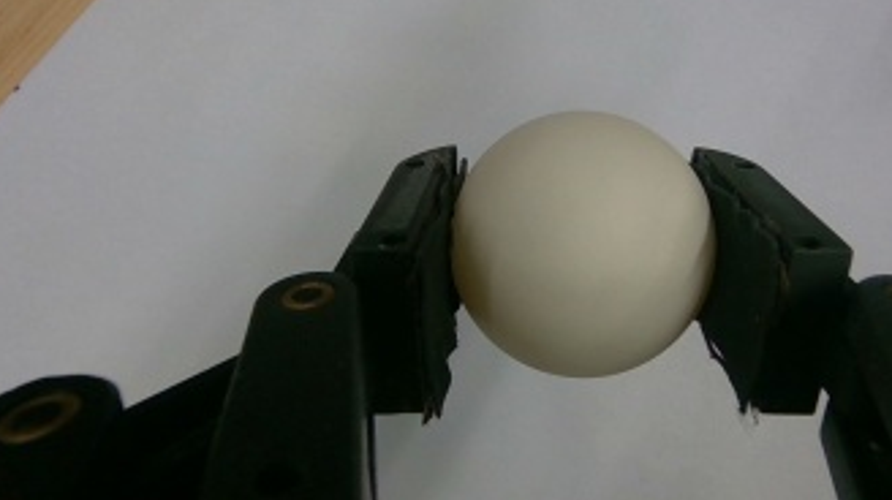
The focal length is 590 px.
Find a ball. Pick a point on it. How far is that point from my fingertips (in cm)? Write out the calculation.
Where the fingertips would meet: pixel (569, 215), depth ≈ 11.4 cm
Ball: pixel (580, 224), depth ≈ 7.9 cm
Forward = object depth - fingertip depth = 7.9 - 11.4 = -3.5 cm
Right of the fingertips ≈ -0.1 cm
Down from the fingertips ≈ -0.1 cm
Distance = √(forward² + right² + down²) = √((-3.5)² + (-0.1)² + (-0.1)²) = 3.5 cm
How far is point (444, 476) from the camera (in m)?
0.205
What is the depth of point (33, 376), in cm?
21.9
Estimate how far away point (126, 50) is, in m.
0.256
